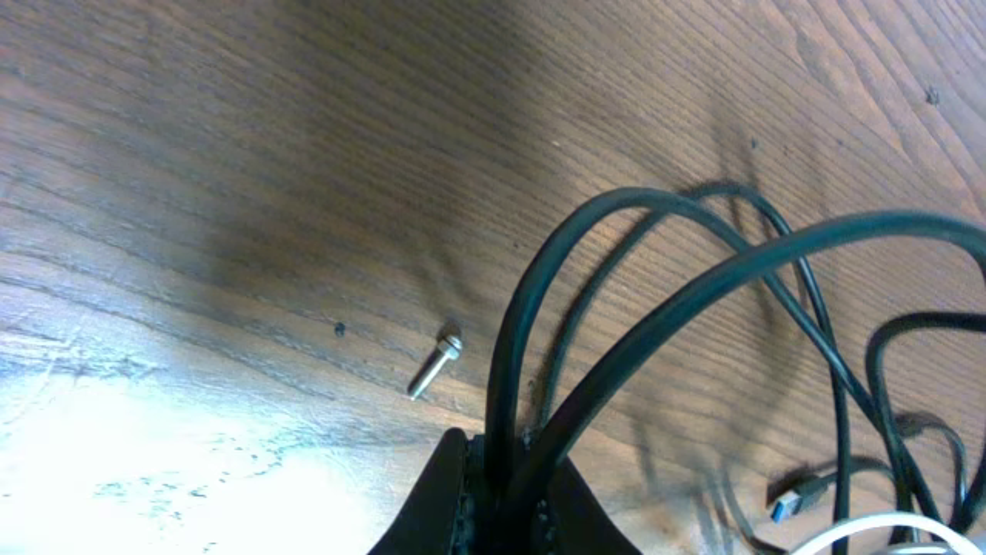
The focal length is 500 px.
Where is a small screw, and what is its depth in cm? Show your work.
Location: (447, 353)
Endpoints: (409, 389), (458, 340)
Apparent span = sqrt((458 - 409)**2 + (389 - 340)**2) = 69 px
Real span ~ 2.1 cm
Distance from the camera = focal length * real span / apparent span = 500 * 2.1 / 69 = 15.2 cm
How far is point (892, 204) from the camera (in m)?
0.252
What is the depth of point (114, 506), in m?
0.121
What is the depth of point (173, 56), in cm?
11.6
